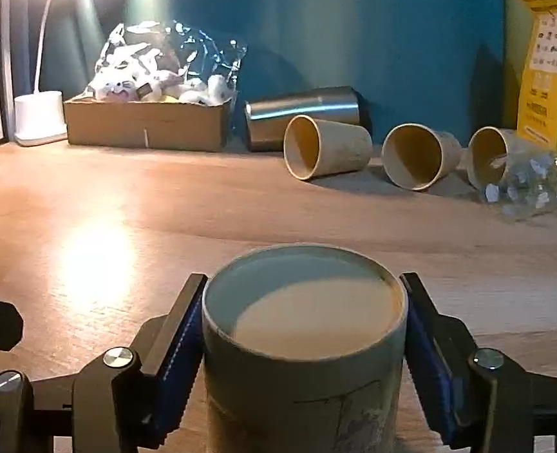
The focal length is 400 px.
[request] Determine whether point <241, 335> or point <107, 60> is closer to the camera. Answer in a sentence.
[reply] It's point <241, 335>.
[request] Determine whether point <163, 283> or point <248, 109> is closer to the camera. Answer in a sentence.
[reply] It's point <163, 283>.
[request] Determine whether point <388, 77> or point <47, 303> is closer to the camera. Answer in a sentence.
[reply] It's point <47, 303>.
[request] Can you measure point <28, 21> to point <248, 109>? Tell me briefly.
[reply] Roughly 485 millimetres.
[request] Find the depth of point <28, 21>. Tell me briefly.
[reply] Depth: 563 millimetres.
